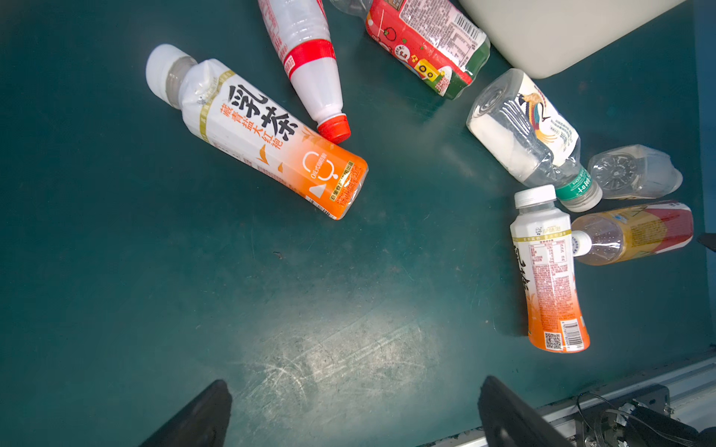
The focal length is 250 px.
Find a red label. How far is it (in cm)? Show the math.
Pixel: (311, 50)
Edges: (283, 66), (332, 45)
Apparent span = sqrt((332 - 283)^2 + (66 - 45)^2) = 53 px
Physical span: about 4.6 cm
Depth = focal length * physical span / apparent span = 250 * 4.6 / 53 = 21.7 cm
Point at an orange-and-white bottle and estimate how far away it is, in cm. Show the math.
Pixel: (229, 114)
Edges: (232, 156), (271, 99)
Apparent span = sqrt((271 - 232)^2 + (156 - 99)^2) = 69 px
Physical span: about 5.5 cm
Depth = focal length * physical span / apparent span = 250 * 5.5 / 69 = 19.9 cm
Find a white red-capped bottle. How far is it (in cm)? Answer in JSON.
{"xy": [294, 19], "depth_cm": 20.8}
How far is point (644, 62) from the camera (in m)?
0.41
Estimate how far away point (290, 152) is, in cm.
20.7
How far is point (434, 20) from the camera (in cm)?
23.3
